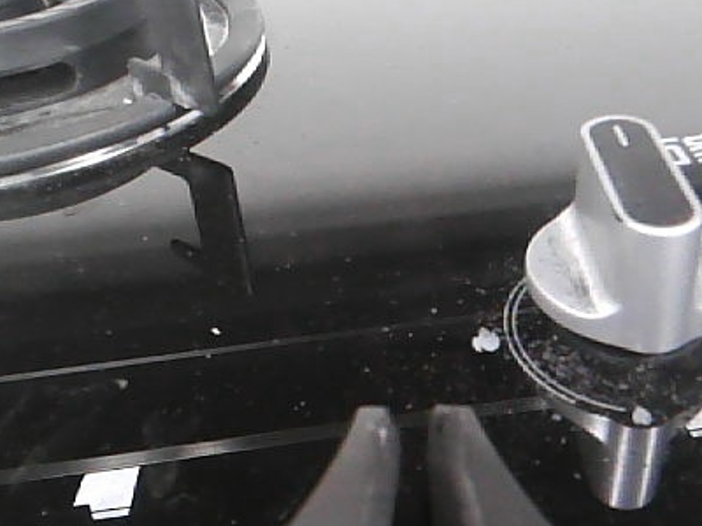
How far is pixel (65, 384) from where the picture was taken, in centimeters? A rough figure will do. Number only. 19
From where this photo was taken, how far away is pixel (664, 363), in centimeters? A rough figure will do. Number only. 18
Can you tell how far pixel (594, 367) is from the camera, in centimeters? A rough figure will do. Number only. 18
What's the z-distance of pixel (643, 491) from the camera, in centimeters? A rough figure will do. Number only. 15
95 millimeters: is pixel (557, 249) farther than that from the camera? Yes.
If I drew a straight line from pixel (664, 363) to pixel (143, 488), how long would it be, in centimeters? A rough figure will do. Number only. 11
